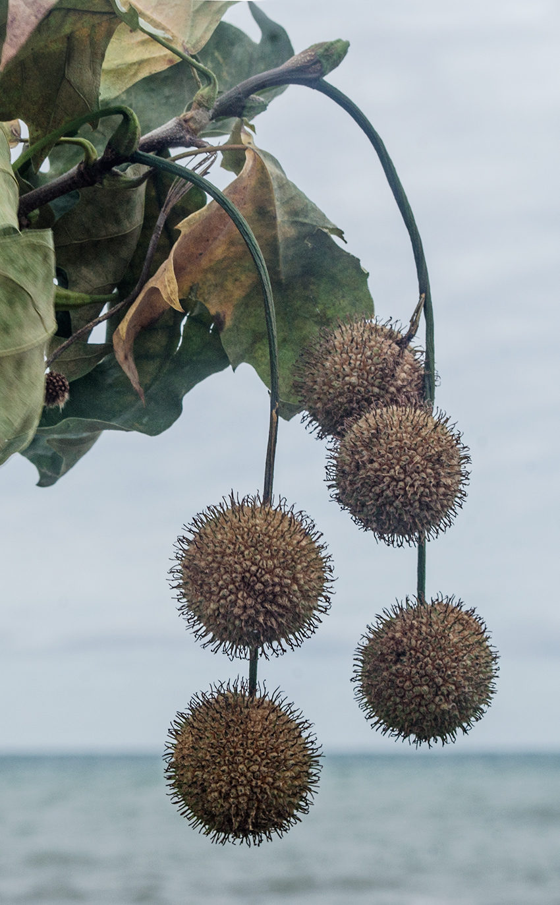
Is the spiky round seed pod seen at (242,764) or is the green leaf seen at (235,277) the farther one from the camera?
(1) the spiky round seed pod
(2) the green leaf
(2) the green leaf
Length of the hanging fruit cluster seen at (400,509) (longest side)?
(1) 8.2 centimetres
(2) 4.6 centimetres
(1) 8.2 centimetres
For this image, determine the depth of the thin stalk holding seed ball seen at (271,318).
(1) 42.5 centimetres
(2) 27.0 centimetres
(2) 27.0 centimetres
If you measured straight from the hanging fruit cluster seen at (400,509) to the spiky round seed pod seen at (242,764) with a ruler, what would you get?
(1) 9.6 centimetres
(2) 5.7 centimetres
(2) 5.7 centimetres
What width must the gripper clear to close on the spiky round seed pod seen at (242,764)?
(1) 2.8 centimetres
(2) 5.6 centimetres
(1) 2.8 centimetres
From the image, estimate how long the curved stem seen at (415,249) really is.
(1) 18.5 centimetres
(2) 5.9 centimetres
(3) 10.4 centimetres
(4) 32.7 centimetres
(3) 10.4 centimetres
